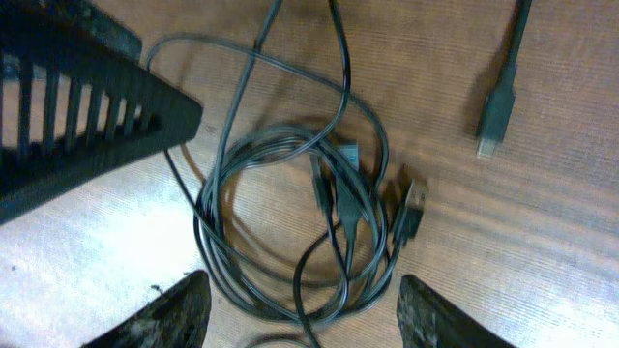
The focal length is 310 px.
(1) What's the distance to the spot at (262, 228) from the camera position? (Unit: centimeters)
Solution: 20.2 cm
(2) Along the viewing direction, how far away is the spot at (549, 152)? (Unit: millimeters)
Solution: 140 mm
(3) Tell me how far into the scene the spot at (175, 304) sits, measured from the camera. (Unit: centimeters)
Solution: 7.1 cm
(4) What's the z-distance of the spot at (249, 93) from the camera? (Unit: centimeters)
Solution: 19.1 cm
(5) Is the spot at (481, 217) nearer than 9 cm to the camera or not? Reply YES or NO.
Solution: NO
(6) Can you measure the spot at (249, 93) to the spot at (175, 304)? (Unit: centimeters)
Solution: 14.3 cm
